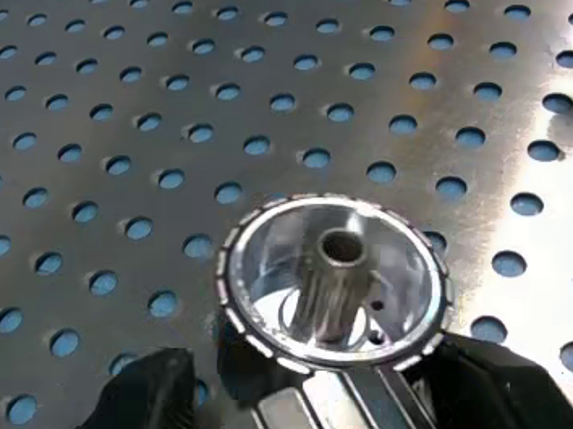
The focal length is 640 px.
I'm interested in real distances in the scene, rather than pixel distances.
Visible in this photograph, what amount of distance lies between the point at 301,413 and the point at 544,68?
113 millimetres

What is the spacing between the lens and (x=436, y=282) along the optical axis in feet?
0.372

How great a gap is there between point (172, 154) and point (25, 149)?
3.9cm

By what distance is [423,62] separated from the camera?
16.1 cm

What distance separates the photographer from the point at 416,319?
0.110 m

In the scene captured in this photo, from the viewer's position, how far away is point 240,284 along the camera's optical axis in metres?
0.116

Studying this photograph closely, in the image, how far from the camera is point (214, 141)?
0.152 meters

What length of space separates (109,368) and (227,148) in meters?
0.059

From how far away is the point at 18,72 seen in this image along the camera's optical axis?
0.585 feet

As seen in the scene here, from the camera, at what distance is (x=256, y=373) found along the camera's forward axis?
0.342ft

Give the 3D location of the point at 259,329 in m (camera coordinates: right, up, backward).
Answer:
(-0.004, -0.019, -0.104)

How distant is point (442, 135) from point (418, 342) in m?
0.058

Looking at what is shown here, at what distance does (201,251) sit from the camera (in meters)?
0.132

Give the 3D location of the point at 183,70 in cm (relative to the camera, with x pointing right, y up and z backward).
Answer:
(-2.7, 3.8, -17.0)

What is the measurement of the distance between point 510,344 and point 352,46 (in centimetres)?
9.1

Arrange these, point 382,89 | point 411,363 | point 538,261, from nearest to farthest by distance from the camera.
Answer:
point 411,363
point 538,261
point 382,89

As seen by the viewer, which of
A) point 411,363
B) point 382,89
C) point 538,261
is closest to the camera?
point 411,363

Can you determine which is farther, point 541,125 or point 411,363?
point 541,125

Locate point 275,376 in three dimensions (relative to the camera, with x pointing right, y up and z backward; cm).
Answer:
(-0.2, -2.6, -9.9)

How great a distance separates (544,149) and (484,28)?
0.139ft

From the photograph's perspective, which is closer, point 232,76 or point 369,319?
point 369,319

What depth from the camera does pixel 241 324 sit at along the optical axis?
107 mm

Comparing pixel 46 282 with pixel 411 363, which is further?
pixel 46 282
